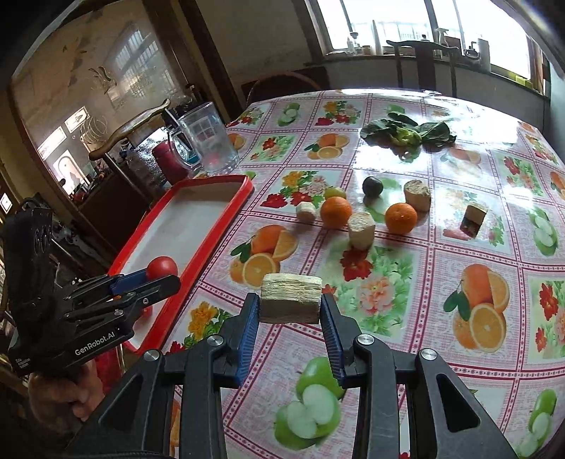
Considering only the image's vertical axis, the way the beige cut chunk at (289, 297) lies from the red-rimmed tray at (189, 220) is down.
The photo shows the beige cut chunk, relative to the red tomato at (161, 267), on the right.
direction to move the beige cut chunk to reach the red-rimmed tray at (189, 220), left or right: left
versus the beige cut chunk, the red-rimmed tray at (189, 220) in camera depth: farther
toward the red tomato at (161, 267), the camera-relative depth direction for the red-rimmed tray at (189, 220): closer
